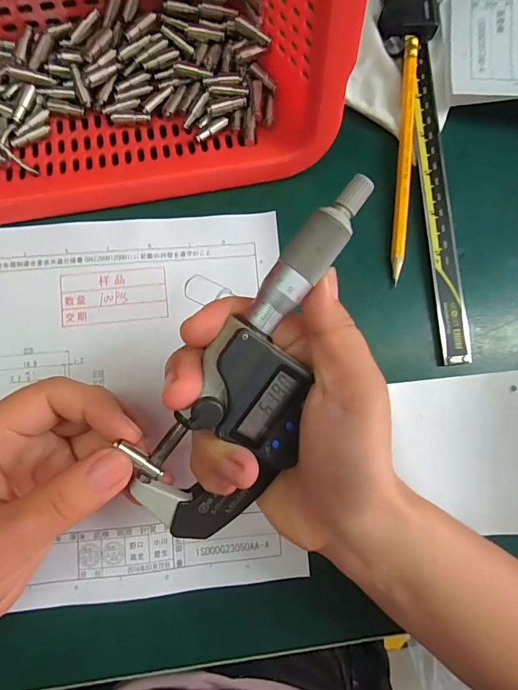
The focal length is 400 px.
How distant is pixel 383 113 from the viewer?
25.0 centimetres

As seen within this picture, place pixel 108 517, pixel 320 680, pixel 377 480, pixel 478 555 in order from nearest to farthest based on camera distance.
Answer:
pixel 377 480 < pixel 478 555 < pixel 108 517 < pixel 320 680

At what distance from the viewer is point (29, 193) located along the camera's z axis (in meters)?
0.230

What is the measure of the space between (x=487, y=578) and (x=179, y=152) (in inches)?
10.52

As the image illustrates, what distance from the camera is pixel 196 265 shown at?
0.796 ft

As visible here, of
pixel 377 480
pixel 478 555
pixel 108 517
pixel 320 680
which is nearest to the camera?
pixel 377 480

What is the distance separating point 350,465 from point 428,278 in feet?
0.485

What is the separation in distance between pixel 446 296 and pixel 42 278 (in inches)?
9.42

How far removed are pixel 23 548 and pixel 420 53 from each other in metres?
0.332

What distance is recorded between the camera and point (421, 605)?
6.62 inches

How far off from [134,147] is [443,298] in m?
0.204

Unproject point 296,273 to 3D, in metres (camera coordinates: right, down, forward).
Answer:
(0.014, -0.027, 0.152)

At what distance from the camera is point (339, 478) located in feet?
0.486

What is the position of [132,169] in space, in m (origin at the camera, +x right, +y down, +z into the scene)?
(-0.074, -0.102, 0.235)

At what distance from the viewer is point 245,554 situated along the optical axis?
0.734ft

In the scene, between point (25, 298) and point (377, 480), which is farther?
point (25, 298)

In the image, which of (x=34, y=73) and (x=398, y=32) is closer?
(x=34, y=73)

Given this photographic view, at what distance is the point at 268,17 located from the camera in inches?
8.89

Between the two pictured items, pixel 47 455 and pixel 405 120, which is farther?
pixel 405 120

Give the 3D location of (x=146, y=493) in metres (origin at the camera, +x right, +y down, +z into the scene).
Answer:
(-0.047, 0.061, 0.167)

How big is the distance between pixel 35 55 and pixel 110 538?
0.272 meters

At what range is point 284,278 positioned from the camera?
15.2cm

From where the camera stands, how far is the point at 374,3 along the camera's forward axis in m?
0.254
